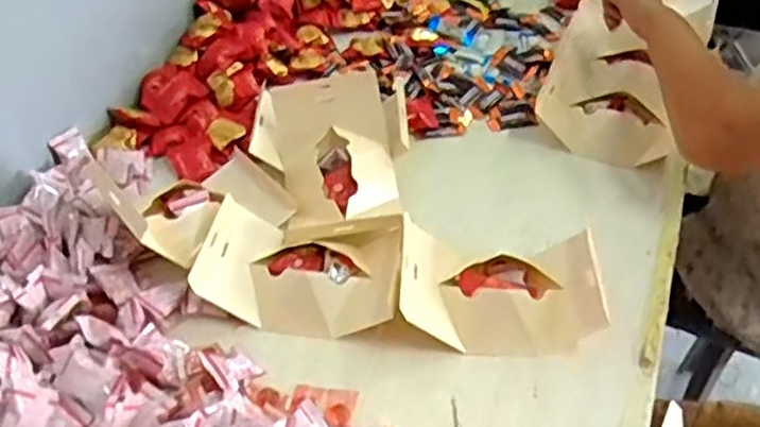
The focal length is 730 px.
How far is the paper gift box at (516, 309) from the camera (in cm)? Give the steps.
Endpoints: (400, 285), (607, 301)
True size ≈ 20.5 cm
Apparent size = √((607 - 400)² + (301 - 285)²) = 208 px
Distance from the camera = focal length · true size / apparent size = 730 · 20.5 / 208 = 71.9 cm
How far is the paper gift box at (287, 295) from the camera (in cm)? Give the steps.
Endpoints: (196, 258), (397, 281)
True size ≈ 20.8 cm
Apparent size = √((397 - 196)² + (281 - 258)²) = 202 px
Distance from the camera = focal length · true size / apparent size = 730 · 20.8 / 202 = 75.2 cm
